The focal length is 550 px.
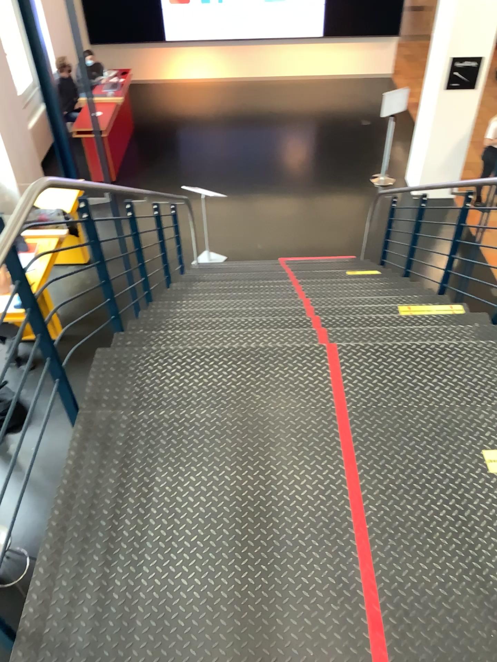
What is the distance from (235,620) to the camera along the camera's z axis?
1.76 meters

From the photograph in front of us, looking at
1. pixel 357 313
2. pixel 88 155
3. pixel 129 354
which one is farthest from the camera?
pixel 357 313

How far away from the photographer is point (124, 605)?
5.89ft

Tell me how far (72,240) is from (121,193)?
2.01 feet

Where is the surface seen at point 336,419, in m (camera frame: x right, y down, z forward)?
(0.34, 0.36, 2.10)

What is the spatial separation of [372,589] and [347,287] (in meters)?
2.94

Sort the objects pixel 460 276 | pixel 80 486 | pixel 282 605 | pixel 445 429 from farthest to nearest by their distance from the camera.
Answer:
pixel 460 276, pixel 445 429, pixel 80 486, pixel 282 605

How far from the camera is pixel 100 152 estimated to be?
3.35 meters

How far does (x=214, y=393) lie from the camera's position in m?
2.47

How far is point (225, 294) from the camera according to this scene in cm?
424

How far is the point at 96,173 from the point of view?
3.32 meters

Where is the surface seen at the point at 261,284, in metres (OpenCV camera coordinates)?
(0.12, -0.33, 4.61)

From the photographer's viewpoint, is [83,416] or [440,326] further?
[440,326]

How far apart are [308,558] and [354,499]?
0.94 ft

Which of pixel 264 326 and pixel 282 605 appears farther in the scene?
pixel 264 326

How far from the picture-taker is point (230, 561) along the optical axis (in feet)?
6.22

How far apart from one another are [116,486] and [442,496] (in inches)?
48.6

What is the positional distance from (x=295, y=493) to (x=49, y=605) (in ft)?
3.02

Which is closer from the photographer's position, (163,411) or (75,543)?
(75,543)

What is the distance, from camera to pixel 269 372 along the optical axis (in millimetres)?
2576

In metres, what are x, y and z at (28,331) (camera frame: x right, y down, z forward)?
(-0.81, 0.03, 2.03)

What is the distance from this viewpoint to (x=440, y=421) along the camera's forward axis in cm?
231

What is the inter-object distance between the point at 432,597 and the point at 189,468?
98 cm
